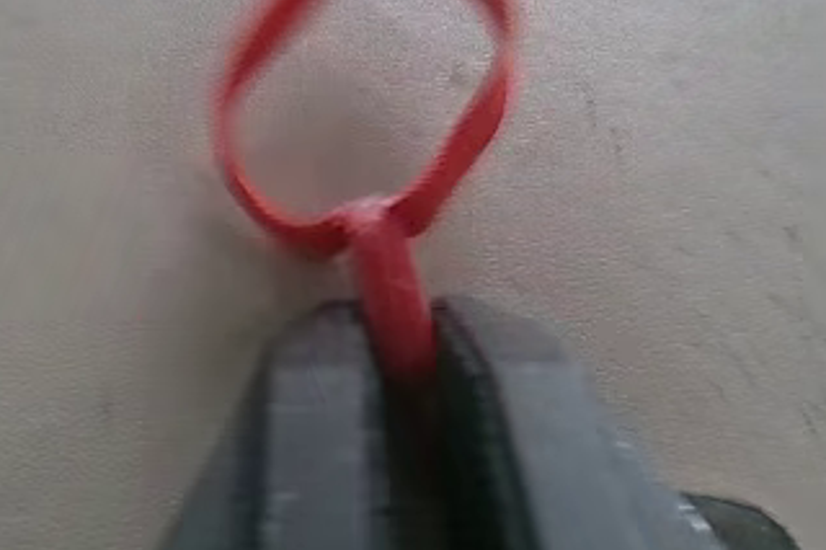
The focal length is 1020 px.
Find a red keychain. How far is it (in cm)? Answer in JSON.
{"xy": [372, 228], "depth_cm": 9.8}
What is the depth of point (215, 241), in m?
0.11
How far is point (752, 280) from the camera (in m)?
0.12
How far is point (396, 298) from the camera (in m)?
0.09
